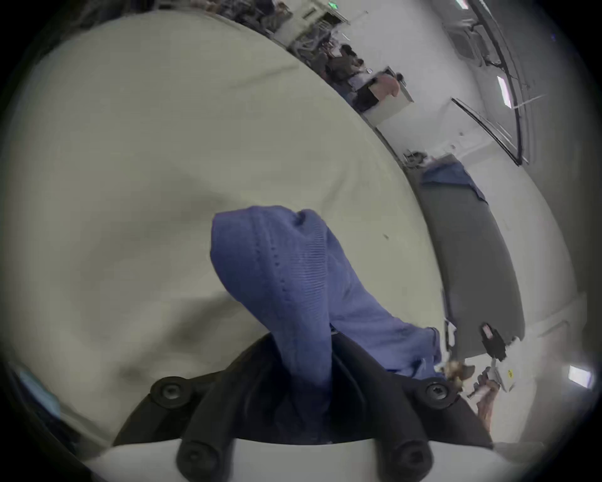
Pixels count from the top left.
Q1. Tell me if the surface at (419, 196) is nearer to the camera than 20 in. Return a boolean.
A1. False

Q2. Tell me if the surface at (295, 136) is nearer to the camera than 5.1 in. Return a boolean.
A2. False

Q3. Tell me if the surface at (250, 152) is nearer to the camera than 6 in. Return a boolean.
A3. False

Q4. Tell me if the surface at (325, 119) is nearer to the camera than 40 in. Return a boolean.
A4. True

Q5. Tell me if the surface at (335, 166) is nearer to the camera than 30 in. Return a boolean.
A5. True

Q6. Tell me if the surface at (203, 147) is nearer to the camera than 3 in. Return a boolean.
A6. False

